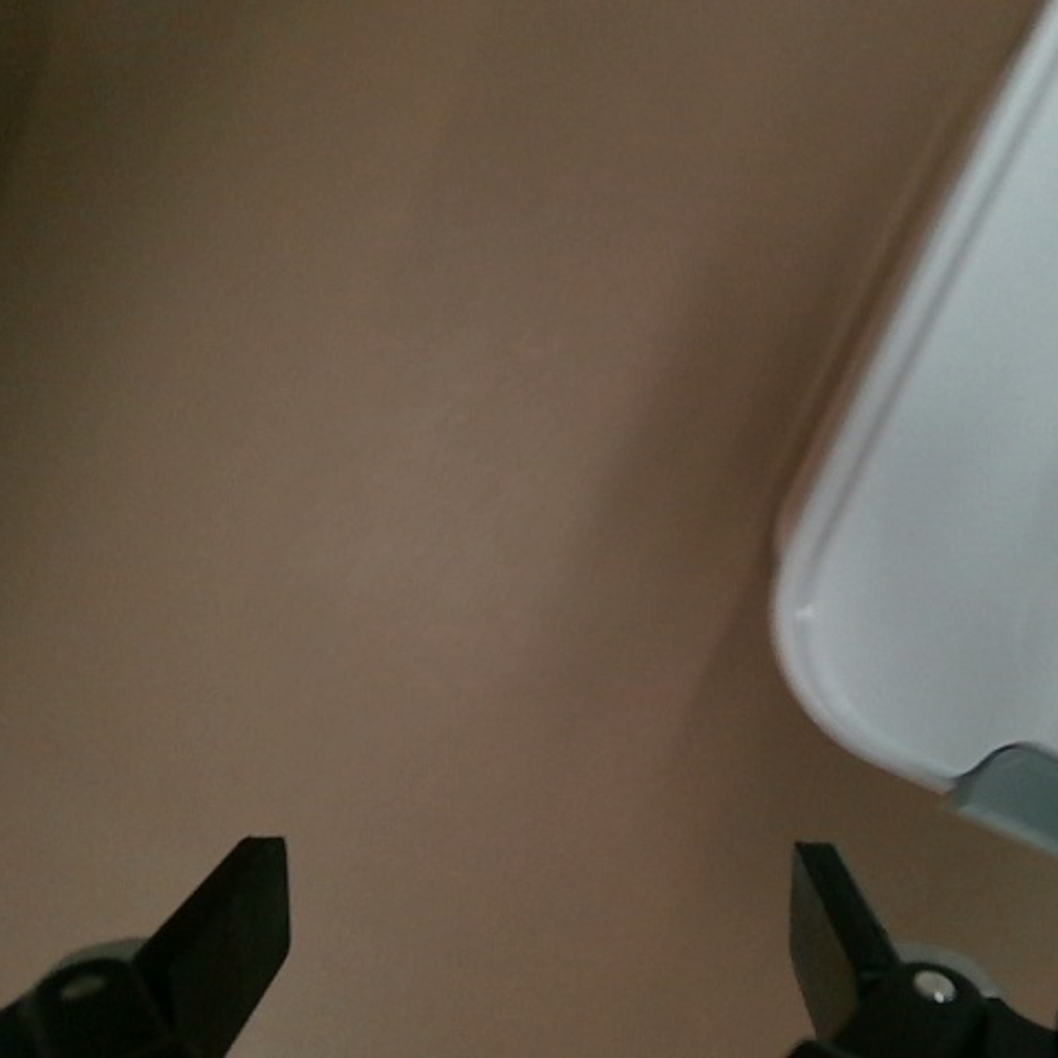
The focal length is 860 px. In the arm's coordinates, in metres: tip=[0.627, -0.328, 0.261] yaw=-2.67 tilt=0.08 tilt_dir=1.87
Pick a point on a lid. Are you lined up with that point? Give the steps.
Lid: at (1039, 583)
Spot straight below the gripper: (584, 574)
Offset right in the picture: about 0.152 m
Offset up in the picture: about 0.027 m
Picture right, in the arm's axes = (cos(yaw), sin(yaw)) = (cos(-2.67), sin(-2.67)) = (-0.891, -0.454)
Picture up, in the arm's axes = (-sin(yaw), cos(yaw)) = (0.454, -0.891)
Move = offset right * picture right + offset up * picture up = 0.152 * (-0.891, -0.454) + 0.027 * (0.454, -0.891) = (-0.123, -0.093) m
Target = tip + move = (0.627, -0.328) + (-0.123, -0.093) = (0.504, -0.421) m
Distance to move = sqrt((-0.123)^2 + (-0.093)^2) = 0.154 m
Lined up (within 0.02 m)? 0.154 >= 0.02, so no
